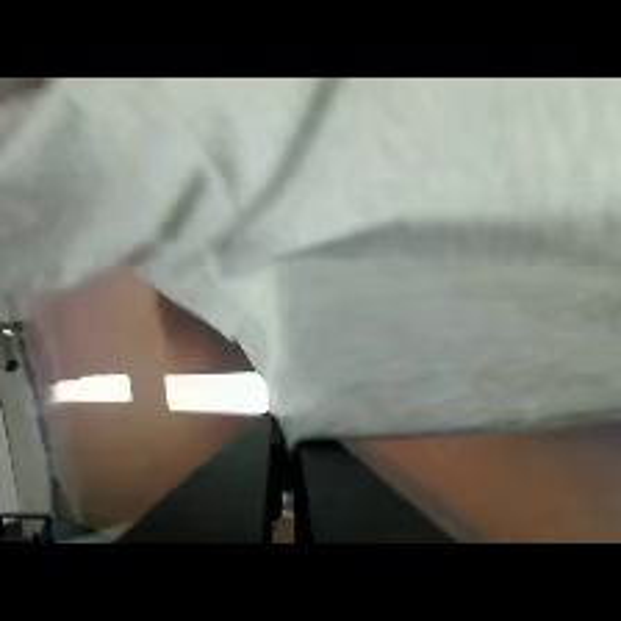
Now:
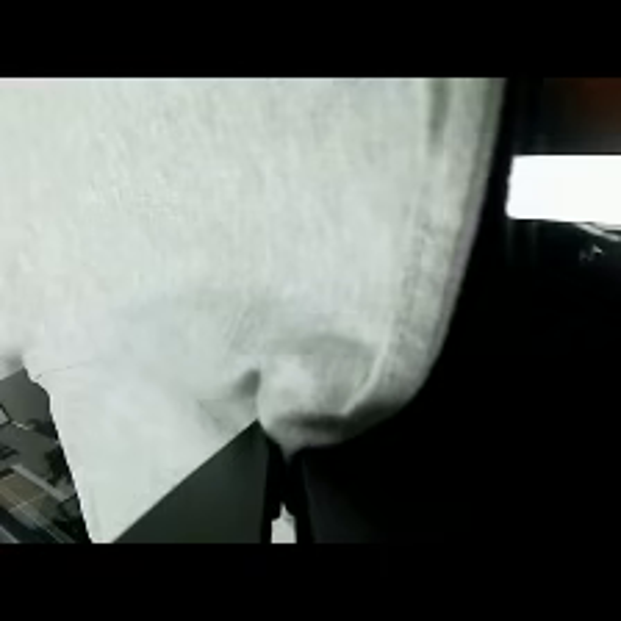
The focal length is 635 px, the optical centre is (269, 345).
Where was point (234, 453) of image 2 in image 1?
on the gripper
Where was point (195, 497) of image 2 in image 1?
on the gripper
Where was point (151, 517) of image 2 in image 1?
on the gripper
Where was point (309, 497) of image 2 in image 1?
on the gripper
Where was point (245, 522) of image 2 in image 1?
on the gripper
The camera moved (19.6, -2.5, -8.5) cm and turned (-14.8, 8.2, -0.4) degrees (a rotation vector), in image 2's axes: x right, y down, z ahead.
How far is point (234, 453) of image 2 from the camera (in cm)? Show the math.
Match in image 1: it moves with the camera, so can't triangulate
Depth ~ 13.4 cm
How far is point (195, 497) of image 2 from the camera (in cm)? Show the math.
Match in image 1: it moves with the camera, so can't triangulate
Depth ~ 11.4 cm
